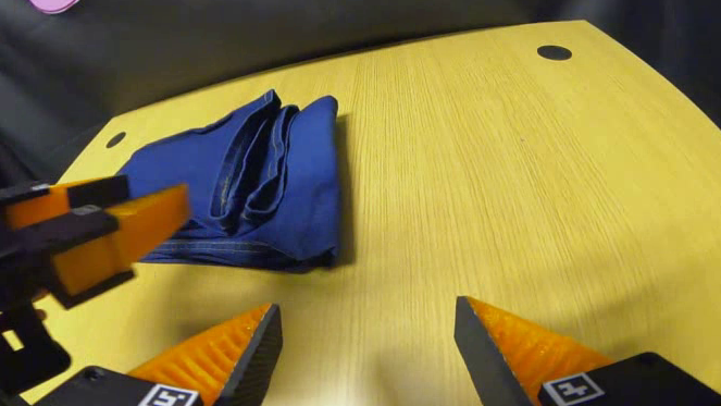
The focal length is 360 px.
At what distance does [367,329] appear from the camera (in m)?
0.255

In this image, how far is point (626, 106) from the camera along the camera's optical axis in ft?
1.119

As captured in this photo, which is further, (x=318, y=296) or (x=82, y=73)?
(x=82, y=73)

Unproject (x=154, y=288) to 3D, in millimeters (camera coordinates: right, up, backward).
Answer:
(-224, -109, -336)

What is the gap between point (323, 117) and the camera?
1.233ft

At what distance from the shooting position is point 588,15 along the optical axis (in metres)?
0.515

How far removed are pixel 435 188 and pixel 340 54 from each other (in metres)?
0.426

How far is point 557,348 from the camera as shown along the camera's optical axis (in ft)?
0.325

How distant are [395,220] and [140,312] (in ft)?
0.962

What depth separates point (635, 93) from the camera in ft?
1.153

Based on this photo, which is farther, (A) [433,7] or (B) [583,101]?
(A) [433,7]

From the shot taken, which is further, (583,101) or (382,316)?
(583,101)

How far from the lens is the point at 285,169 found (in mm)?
347

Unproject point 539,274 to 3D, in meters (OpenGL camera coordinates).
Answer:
(0.138, -0.063, -0.246)

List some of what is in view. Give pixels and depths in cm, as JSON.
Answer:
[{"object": "jeans", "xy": [243, 191], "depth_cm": 32.7}]

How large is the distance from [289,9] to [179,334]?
586 millimetres

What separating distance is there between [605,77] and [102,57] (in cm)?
95.0

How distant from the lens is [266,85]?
615 millimetres
